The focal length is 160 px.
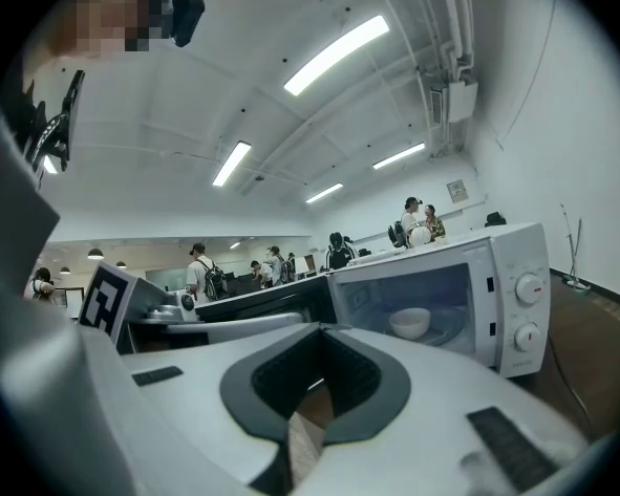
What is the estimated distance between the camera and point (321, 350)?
98mm

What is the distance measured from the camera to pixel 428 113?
1775mm

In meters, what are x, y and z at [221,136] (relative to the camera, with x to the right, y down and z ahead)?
(-1.666, -2.042, 2.387)

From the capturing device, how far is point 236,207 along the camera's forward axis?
13.211 feet

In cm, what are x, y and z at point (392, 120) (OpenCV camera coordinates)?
(160.7, -254.4, 236.6)

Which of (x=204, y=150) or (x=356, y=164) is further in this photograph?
(x=356, y=164)

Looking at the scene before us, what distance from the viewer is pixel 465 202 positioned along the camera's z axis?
9.275 ft

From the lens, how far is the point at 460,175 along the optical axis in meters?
2.814

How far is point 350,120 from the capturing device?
2.385 m

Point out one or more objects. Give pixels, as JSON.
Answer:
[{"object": "bowl", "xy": [411, 322]}, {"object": "glass tray", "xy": [456, 331]}]

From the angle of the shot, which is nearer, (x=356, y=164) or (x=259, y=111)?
(x=259, y=111)

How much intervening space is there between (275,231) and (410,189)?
400.6 centimetres

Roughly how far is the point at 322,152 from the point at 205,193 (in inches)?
120.37

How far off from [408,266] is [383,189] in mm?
4562

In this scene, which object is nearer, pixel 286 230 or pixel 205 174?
pixel 205 174

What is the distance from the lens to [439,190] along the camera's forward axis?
3.190 metres

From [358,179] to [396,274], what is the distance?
15.605 feet

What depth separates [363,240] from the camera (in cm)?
442.2
